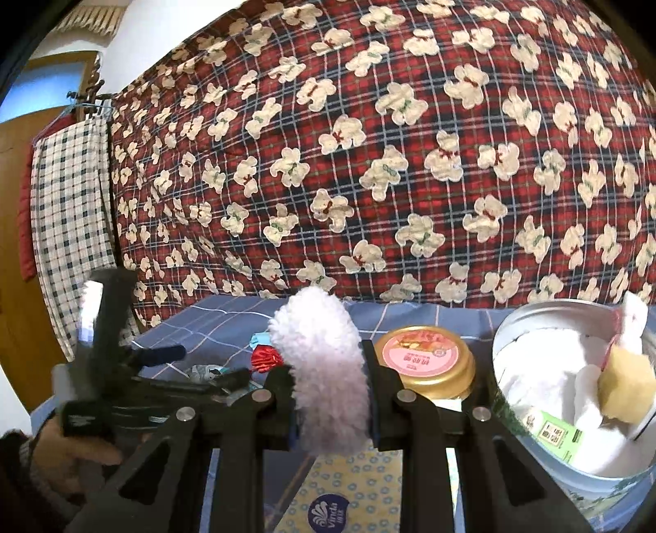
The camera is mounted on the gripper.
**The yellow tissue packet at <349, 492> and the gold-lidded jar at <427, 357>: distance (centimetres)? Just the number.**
14.7

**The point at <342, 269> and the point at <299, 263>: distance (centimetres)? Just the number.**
8.4

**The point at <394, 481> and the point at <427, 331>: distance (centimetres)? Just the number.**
17.5

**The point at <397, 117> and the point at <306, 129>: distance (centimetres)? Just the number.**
14.9

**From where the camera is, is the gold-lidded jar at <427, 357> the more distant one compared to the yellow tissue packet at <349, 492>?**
Yes

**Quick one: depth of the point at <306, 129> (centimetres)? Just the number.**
35.8

